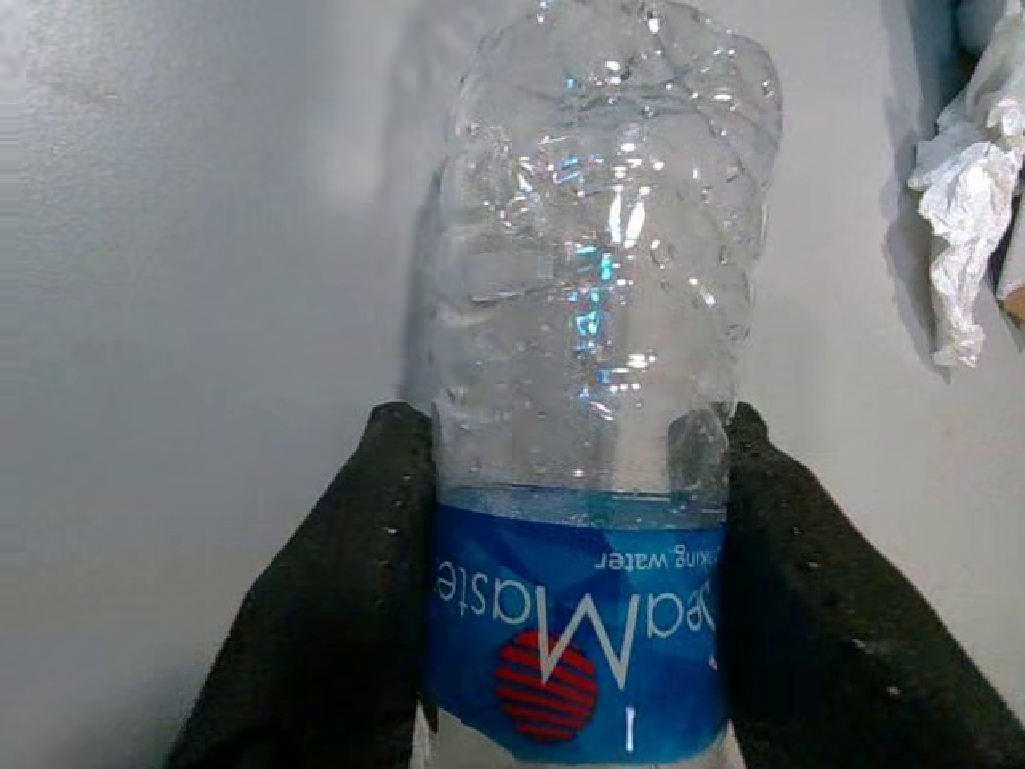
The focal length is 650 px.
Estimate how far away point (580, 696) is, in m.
0.065
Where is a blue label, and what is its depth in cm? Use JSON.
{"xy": [574, 633], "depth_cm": 6.5}
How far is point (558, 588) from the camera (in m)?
0.065
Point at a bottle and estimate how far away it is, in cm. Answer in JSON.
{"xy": [617, 120], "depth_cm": 8.0}
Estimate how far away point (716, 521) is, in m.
0.074
